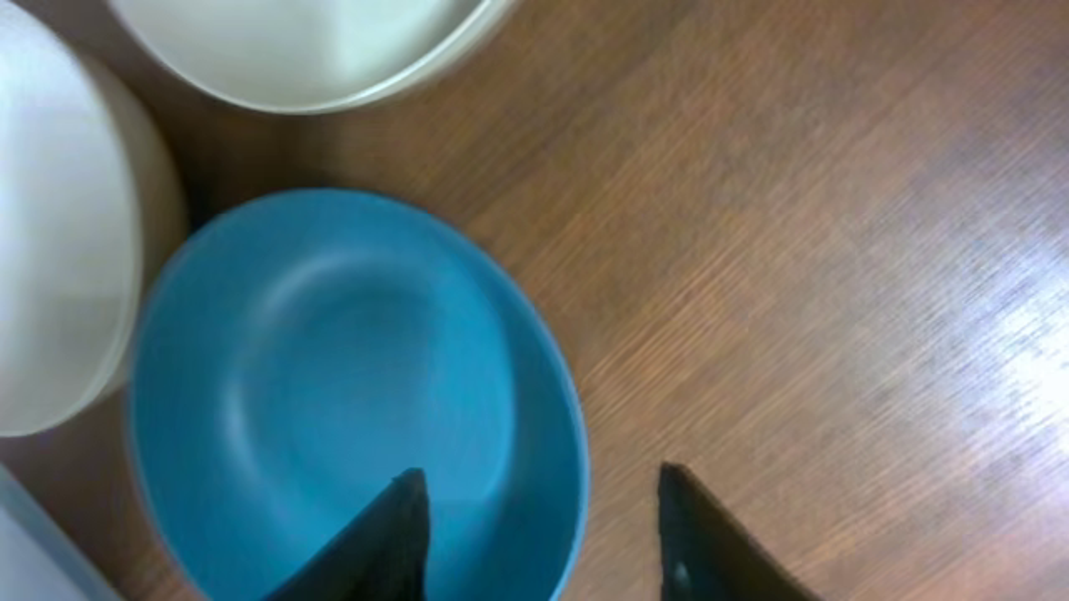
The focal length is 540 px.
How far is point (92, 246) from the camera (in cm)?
28.8
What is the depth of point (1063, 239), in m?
0.183
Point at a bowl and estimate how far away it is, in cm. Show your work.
Location: (351, 361)
Endpoints: (129, 393), (577, 397)
Apparent size = sqrt((577 - 129)^2 + (397 - 393)^2) = 448 px
Physical size ≈ 19.6 cm
Distance from the camera = focal length * physical size / apparent size = 540 * 19.6 / 448 = 23.6 cm
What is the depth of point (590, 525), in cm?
23.7
